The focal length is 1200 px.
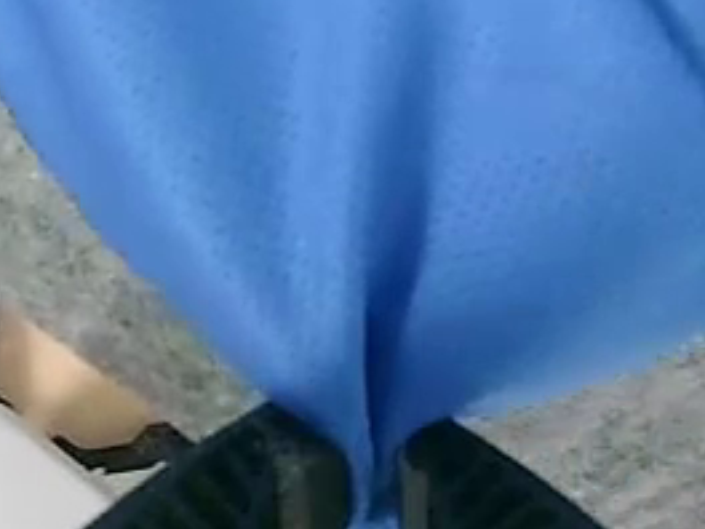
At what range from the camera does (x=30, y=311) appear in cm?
22.4

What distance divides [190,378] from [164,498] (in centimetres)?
11.1

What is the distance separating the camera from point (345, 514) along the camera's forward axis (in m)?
0.129

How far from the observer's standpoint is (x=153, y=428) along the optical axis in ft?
0.774

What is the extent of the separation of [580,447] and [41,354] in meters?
0.103

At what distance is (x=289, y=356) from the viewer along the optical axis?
0.130 metres

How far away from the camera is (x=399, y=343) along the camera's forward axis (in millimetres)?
131

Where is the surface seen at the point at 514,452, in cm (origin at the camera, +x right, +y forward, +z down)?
(2.9, 21.4, 3.4)

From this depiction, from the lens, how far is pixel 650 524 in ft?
0.709

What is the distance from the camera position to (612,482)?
0.697 ft

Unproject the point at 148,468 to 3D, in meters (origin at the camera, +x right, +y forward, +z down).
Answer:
(-0.040, 0.240, 0.040)

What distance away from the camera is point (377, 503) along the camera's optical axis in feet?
0.454

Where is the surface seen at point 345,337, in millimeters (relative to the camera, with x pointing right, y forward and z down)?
(-1, 128, 8)

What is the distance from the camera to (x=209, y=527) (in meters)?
0.111
